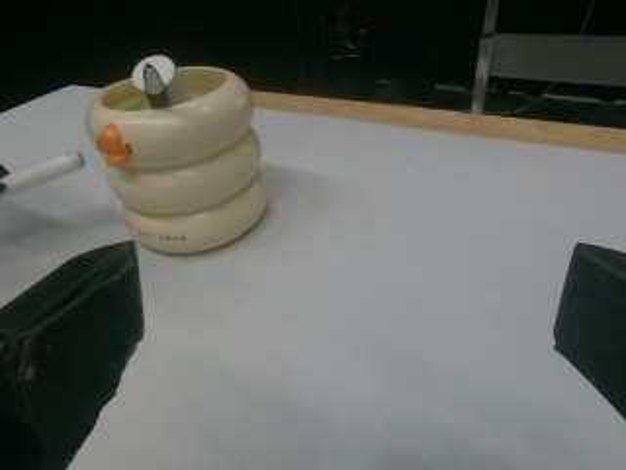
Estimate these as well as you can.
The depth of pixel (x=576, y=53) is 1.419 m.
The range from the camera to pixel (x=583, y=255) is 0.081 m.
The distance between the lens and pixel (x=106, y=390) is 0.072 m.
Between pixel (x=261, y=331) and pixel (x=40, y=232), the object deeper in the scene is pixel (x=40, y=232).
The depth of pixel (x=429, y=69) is 1.756 m.
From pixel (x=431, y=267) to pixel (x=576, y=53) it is 1.542 m.
